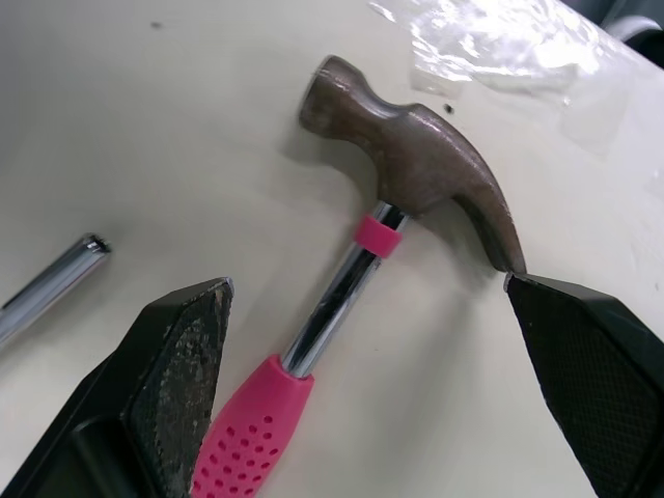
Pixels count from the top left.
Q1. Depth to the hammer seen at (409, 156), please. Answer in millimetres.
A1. approx. 100 millimetres

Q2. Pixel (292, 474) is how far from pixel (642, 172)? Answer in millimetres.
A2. approx. 141 millimetres

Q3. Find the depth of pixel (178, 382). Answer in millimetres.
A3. approx. 67 millimetres

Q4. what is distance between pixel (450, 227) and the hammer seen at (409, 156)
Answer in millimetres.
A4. approx. 28 millimetres

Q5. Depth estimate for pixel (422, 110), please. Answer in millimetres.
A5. approx. 101 millimetres

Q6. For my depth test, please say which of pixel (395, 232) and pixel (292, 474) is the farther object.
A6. pixel (292, 474)

